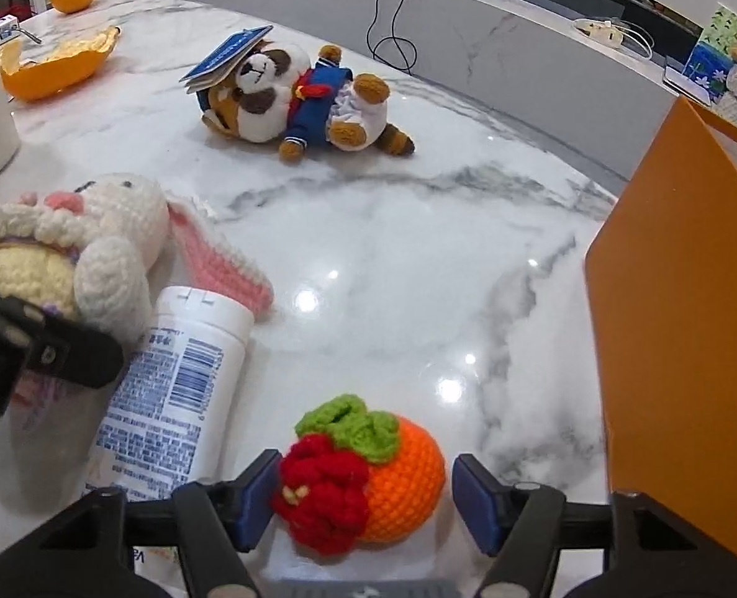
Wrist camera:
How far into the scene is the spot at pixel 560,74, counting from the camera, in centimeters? 104.0 centimeters
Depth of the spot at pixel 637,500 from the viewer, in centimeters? 7.6 centimeters
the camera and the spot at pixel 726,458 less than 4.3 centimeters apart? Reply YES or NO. NO
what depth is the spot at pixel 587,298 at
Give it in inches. 9.2 inches
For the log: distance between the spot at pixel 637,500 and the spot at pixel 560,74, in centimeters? 123.5 centimeters
